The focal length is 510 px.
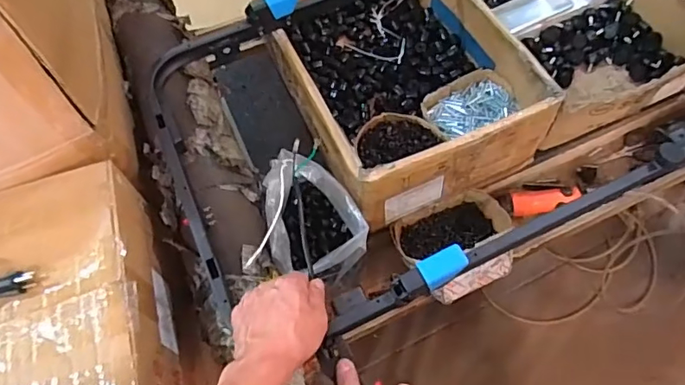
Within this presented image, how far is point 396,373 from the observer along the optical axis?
4.457 feet

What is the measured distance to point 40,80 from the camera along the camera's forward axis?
55.3 centimetres

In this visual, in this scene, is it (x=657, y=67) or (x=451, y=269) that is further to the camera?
(x=657, y=67)

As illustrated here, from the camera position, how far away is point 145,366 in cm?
54.4

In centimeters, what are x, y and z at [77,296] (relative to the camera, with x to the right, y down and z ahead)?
(-28.5, 11.1, 56.1)

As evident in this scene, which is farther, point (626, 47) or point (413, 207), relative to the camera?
point (626, 47)

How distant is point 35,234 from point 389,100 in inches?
23.97

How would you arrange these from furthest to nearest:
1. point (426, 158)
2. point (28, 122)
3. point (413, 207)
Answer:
1. point (413, 207)
2. point (426, 158)
3. point (28, 122)

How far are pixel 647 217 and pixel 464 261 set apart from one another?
1.313 metres

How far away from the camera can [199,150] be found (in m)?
0.726

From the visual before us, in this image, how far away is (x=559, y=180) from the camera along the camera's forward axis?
93.2cm

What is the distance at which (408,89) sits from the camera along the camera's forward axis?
957 millimetres

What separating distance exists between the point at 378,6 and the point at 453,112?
32.5 centimetres

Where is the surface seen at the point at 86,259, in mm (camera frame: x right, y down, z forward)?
(-285, 74, 579)

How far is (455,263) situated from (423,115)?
0.377 metres

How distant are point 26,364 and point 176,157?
287mm

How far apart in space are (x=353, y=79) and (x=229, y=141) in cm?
33.4

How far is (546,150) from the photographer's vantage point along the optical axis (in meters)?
0.925

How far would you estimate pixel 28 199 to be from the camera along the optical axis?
2.046 feet

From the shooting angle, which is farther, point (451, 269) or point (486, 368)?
point (486, 368)

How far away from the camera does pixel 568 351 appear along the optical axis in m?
1.389

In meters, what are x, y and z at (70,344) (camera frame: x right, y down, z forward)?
(-0.278, 0.155, 0.536)

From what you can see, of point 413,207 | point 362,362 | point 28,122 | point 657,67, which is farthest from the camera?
point 362,362
